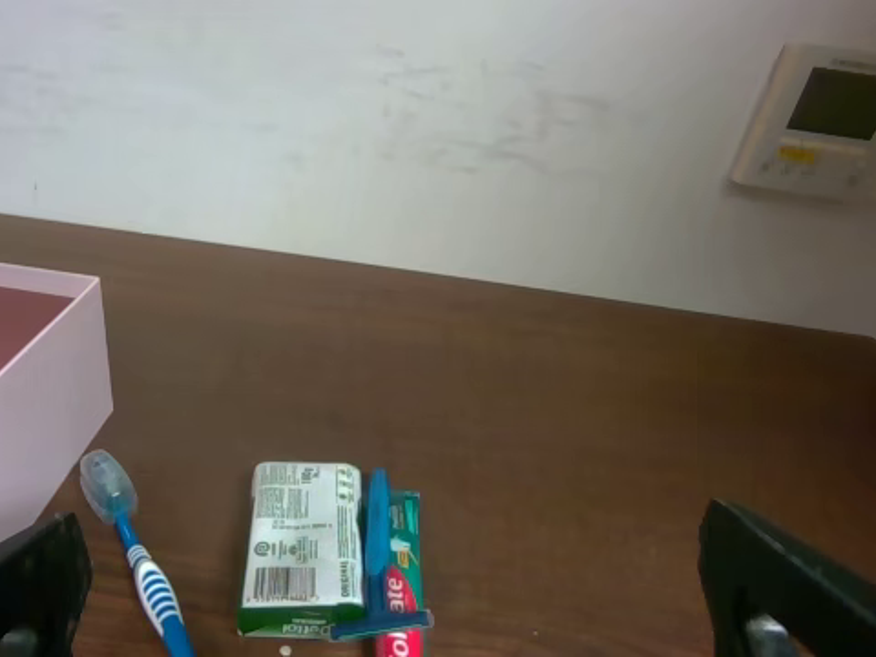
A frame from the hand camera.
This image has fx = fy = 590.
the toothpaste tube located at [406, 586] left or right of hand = Right.
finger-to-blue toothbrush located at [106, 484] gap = 23.8 cm.
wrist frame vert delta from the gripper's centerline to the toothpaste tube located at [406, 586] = Down: 13.8 cm.
